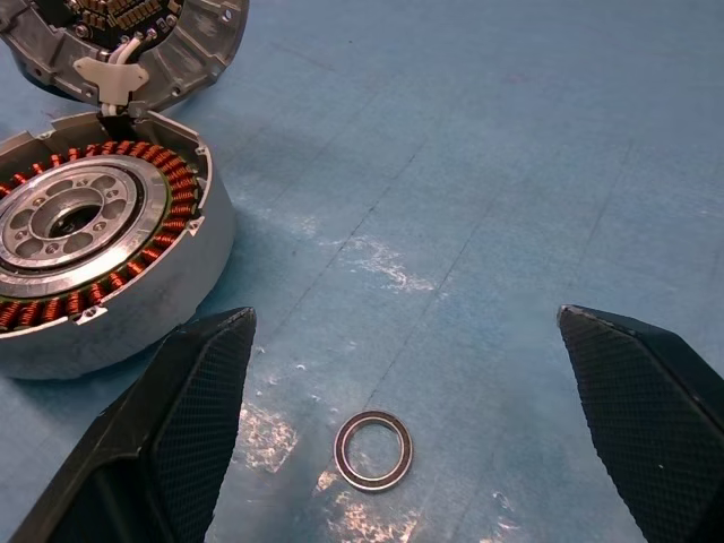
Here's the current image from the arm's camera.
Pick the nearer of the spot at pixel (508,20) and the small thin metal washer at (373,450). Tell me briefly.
That's the small thin metal washer at (373,450).

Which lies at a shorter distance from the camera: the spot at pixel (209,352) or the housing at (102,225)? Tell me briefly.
It's the spot at pixel (209,352).

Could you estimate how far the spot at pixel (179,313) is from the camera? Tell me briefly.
That's 5 inches.

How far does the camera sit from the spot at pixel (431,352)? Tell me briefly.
6 inches.

